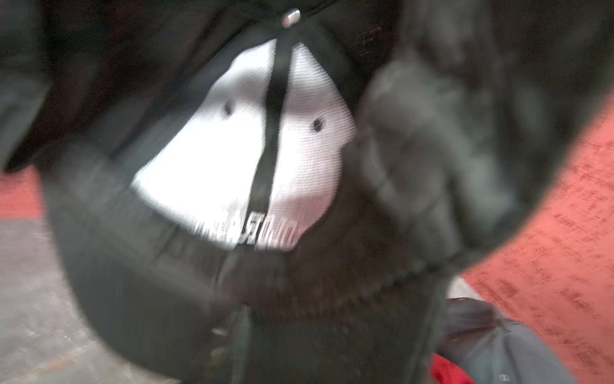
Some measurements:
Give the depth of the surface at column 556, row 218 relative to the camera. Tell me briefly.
Approximately 442 mm.

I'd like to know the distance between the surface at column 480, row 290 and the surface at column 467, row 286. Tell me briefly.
75 mm

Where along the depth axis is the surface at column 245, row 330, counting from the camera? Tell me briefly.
80 mm or so.

